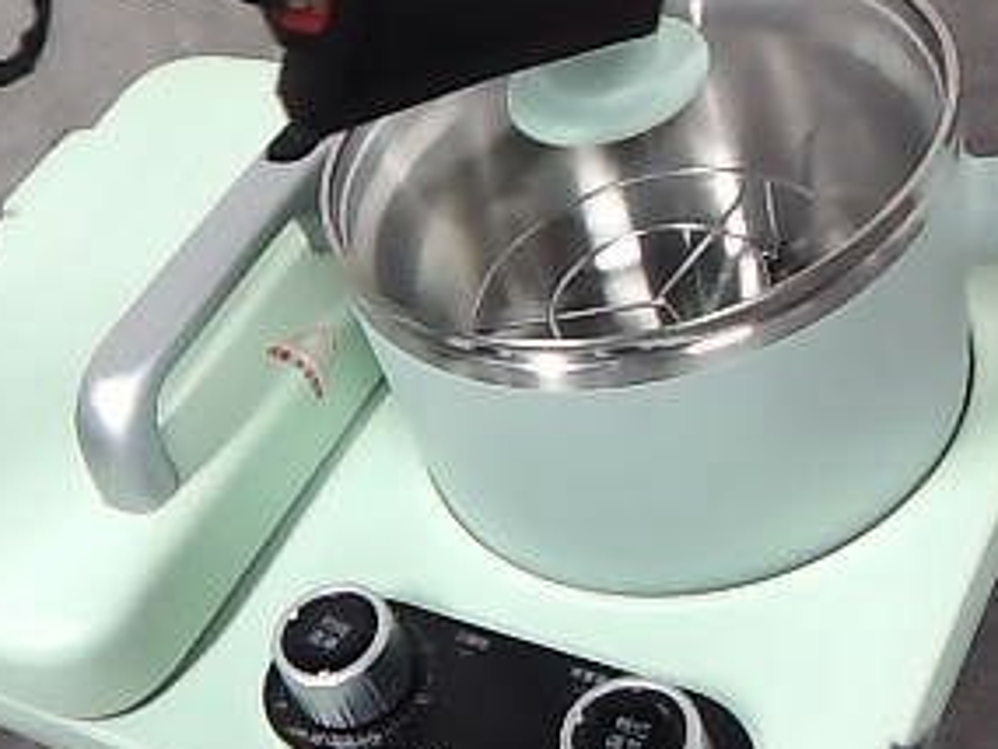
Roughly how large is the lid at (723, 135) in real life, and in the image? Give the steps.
Actual size ≈ 15.3 cm
Opposite edges: (400, 342), (926, 7)
Size in the image = √((926 - 400)² + (342 - 7)²) = 624 px
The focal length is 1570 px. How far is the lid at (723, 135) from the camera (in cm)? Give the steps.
Depth = focal length × actual size / size in the image = 1570 × 15.3 / 624 = 38.5 cm
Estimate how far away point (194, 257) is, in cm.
45.1
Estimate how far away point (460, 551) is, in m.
0.44
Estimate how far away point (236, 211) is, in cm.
46.0
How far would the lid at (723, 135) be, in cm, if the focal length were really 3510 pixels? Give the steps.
Depth = focal length × actual size / size in the image = 3510 × 15.3 / 624 = 86.1 cm
